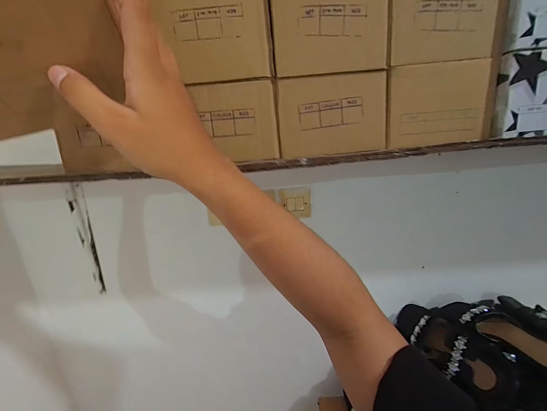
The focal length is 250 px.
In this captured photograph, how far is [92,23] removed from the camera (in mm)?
156

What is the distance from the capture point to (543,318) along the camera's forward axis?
1.996 feet

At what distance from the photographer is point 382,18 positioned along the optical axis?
0.947 ft

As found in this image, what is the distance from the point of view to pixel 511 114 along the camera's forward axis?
31.3cm

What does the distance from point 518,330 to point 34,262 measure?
1182 millimetres

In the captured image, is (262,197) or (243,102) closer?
(262,197)

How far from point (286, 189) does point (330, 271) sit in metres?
0.394

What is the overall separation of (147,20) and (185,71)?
0.155 metres

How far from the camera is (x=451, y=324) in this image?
0.592 m

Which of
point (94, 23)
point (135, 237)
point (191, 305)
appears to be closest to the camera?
point (94, 23)

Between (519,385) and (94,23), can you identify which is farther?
(519,385)

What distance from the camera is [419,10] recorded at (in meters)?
0.290

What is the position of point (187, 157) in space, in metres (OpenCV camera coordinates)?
(-0.062, -0.034, 0.180)

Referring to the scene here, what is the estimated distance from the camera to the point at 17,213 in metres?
0.642

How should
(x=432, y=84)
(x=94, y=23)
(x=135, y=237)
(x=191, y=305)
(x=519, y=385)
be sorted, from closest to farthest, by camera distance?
(x=94, y=23)
(x=432, y=84)
(x=519, y=385)
(x=135, y=237)
(x=191, y=305)

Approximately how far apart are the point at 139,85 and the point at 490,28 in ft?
1.276

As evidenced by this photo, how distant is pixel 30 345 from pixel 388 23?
1.048m

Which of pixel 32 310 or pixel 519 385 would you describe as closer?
pixel 519 385

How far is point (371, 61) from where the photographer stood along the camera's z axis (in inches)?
11.93

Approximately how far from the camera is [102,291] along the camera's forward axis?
675 millimetres

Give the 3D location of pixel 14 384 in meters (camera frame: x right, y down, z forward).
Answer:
(-0.655, 0.453, 0.636)

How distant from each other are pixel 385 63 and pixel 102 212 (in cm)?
67.3

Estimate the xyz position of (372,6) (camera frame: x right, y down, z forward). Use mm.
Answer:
(112, -225, 286)
